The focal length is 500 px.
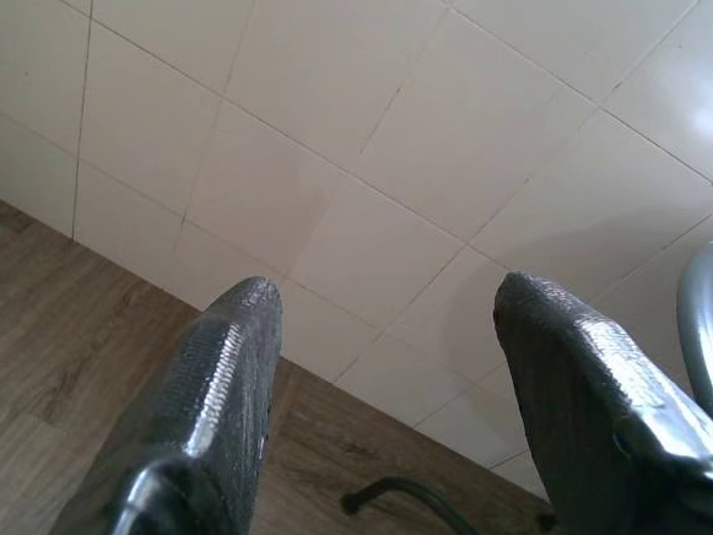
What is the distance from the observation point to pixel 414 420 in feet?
3.444

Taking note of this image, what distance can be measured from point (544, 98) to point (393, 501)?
717mm

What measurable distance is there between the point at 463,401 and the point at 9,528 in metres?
0.723

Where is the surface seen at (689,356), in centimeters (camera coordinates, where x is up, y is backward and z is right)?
(-6.8, -38.6, 25.3)

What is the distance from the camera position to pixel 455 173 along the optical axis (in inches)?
25.57

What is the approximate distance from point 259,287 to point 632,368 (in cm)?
6.1

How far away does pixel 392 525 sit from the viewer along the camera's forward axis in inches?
34.64

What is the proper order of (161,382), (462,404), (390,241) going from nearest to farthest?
(161,382) → (390,241) → (462,404)

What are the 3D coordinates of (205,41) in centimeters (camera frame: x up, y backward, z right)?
(28.8, -62.7, -19.2)

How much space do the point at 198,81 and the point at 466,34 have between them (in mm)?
359

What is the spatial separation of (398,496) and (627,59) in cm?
77.6

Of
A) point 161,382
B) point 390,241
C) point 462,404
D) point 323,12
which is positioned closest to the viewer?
point 161,382

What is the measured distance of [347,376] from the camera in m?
1.014

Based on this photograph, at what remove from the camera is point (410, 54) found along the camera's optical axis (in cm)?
56.5

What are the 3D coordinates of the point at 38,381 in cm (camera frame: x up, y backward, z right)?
(-17.5, -76.3, -49.0)

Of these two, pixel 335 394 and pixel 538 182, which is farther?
pixel 335 394

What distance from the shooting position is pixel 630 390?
0.062m

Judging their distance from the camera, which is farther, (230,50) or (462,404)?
(462,404)

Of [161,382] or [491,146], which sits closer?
[161,382]

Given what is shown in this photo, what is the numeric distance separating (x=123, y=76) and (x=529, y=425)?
0.776 m

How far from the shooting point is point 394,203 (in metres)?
0.708

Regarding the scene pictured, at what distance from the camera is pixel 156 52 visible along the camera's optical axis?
65.9 centimetres

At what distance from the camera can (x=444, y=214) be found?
0.696 metres
